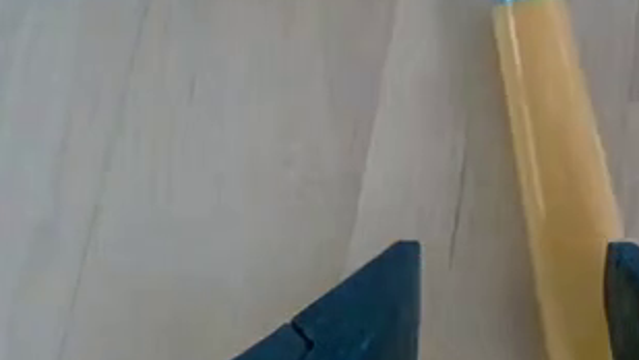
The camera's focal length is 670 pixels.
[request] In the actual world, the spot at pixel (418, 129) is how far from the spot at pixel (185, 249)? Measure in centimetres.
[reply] ~4.7 cm.
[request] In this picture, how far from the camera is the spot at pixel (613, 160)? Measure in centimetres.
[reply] ~11.8 cm.
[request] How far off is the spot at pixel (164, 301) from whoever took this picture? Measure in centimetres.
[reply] ~12.7 cm.
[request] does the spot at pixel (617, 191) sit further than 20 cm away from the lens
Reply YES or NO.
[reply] NO.
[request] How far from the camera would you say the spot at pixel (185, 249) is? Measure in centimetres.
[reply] ~12.7 cm.
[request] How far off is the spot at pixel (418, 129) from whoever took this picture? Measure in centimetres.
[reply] ~12.4 cm.
